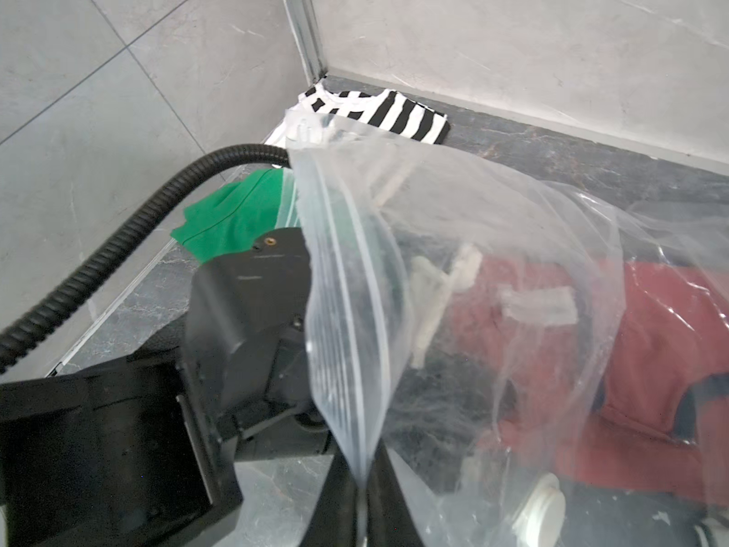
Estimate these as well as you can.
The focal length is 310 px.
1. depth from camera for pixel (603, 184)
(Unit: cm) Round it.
37 cm.
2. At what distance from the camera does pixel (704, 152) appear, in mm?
364 mm.
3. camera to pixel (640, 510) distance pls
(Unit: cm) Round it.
24 cm.
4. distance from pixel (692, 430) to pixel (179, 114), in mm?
682 mm.
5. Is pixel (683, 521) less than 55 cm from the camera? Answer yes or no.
Yes.
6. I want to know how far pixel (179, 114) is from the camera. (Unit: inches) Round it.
18 in.
